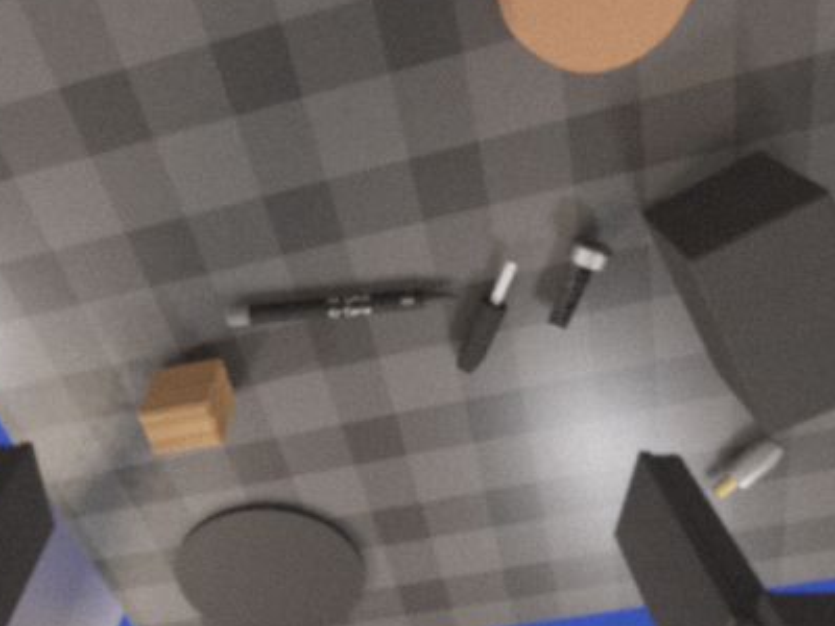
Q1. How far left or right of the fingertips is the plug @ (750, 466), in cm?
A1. Right 17.1cm

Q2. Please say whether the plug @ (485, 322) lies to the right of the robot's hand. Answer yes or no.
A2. Yes

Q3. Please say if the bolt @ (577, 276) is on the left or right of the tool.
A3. Right

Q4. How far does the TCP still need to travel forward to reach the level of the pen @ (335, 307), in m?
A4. ~0.126m

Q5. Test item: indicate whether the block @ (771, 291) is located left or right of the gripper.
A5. Right

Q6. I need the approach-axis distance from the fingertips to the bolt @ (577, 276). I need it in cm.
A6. ~12.1cm

